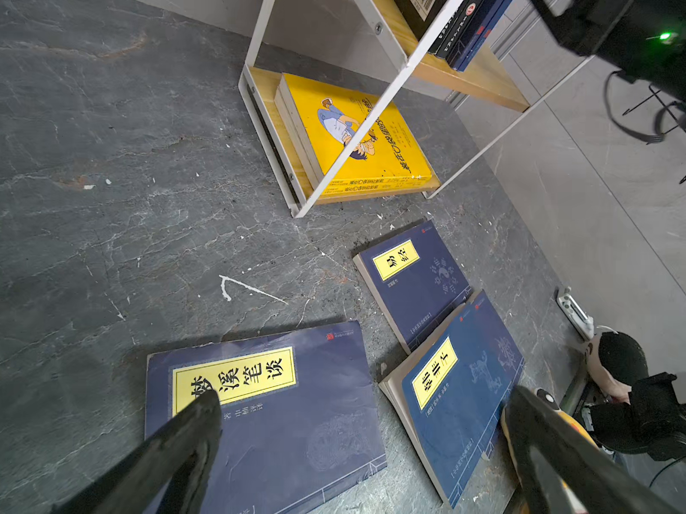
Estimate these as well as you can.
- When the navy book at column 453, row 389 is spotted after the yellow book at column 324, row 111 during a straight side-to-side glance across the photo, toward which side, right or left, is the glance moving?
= right
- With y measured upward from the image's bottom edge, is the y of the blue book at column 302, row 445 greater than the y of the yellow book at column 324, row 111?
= no
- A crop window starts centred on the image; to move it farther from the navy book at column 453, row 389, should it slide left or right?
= left
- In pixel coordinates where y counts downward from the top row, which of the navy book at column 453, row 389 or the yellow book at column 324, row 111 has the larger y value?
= the navy book
